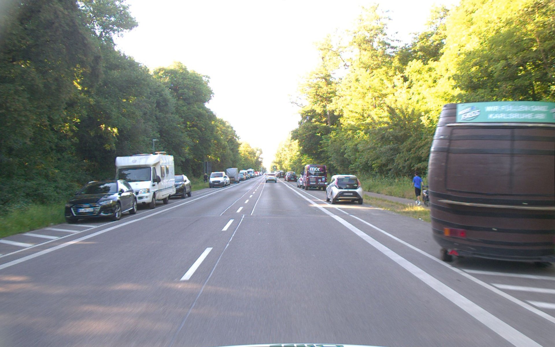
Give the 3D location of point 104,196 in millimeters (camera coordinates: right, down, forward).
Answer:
(-6456, 890, 17001)

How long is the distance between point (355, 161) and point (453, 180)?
4418 cm

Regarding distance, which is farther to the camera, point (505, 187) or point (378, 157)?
point (378, 157)

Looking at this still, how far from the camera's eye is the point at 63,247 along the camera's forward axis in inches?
419

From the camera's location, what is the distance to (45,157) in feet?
87.7

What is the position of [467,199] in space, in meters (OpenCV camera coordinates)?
(3.05, 0.44, 7.68)

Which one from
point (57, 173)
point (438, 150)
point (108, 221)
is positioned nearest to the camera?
point (438, 150)

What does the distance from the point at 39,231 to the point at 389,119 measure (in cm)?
2864

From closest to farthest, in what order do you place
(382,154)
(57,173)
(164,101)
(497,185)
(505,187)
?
(505,187), (497,185), (57,173), (382,154), (164,101)

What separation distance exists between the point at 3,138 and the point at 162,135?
1625 inches

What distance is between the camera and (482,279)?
6.93 metres

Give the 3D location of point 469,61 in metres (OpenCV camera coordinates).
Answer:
(9.37, -5.18, 23.29)

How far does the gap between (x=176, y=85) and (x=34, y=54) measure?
5742 cm

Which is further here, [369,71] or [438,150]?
[369,71]

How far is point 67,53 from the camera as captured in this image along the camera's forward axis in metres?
18.9

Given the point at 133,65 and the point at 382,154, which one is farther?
the point at 382,154

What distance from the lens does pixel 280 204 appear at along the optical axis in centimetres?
2307

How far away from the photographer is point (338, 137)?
211 ft

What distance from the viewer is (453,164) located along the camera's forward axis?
781cm

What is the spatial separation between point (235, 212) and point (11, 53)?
10.0 metres

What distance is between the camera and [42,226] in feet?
52.2

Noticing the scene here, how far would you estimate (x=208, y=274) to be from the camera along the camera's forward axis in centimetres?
704

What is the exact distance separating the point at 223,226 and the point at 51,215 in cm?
746
